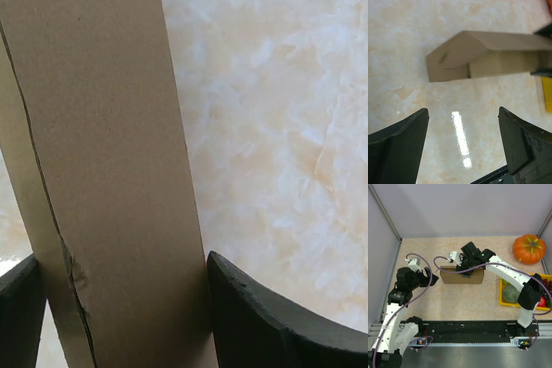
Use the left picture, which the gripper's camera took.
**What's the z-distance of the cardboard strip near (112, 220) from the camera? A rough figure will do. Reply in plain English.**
Approximately 11 cm.

